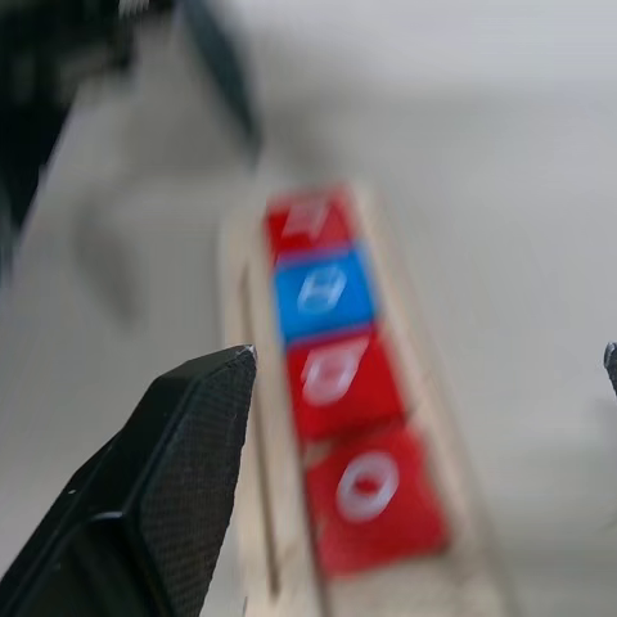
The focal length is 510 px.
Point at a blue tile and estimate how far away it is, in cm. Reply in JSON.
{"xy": [321, 292], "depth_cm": 16.4}
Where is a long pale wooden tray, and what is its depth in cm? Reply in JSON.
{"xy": [456, 581], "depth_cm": 12.1}
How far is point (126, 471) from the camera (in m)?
0.06
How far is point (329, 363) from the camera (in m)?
0.15
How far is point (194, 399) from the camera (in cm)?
7.2
